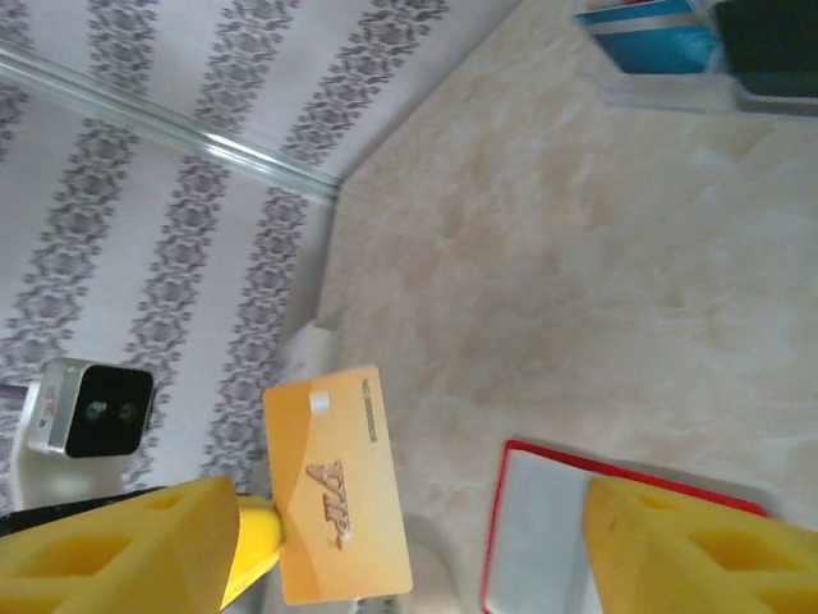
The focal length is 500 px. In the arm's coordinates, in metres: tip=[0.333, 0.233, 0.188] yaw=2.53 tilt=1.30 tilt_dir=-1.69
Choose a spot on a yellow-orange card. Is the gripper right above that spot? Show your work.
Yellow-orange card: at (345, 550)
Spot straight below the gripper: right of the picture
Offset right in the picture ≈ -0.109 m
Offset up in the picture ≈ 0.006 m
Picture right, in the arm's axes = (cos(yaw), sin(yaw)) = (cos(2.53), sin(2.53)) = (-0.819, 0.574)
Picture up, in the arm's axes = (-sin(yaw), cos(yaw)) = (-0.574, -0.819)
Move = offset right × picture right + offset up × picture up = -0.109 × (-0.819, 0.574) + 0.006 × (-0.574, -0.819) = (0.086, -0.067) m
New position = tip + move = (0.333, 0.233) + (0.086, -0.067) = (0.419, 0.166) m
Length of the move = √(0.086² + (-0.067)²) = 0.109 m
Lined up (within 0.02 m)? 0.109 ≥ 0.02, so no
